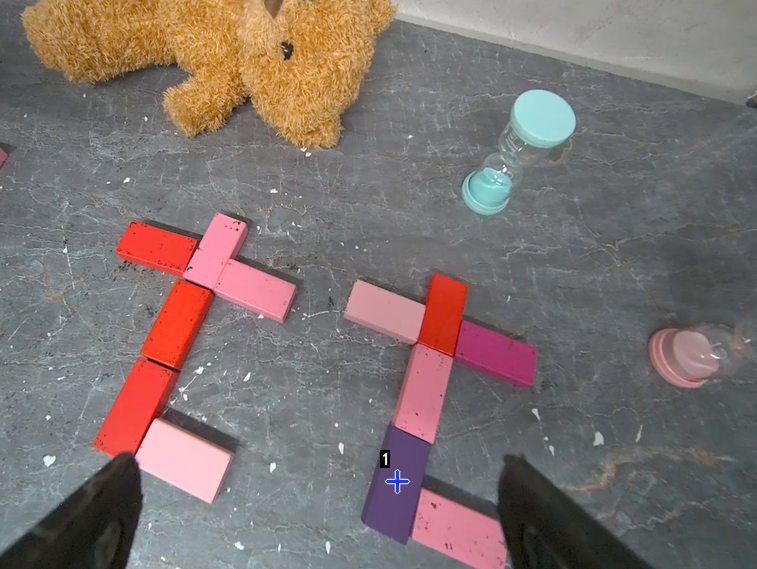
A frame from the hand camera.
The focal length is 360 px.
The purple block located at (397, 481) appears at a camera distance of 245 mm.
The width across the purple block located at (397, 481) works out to 33 mm.
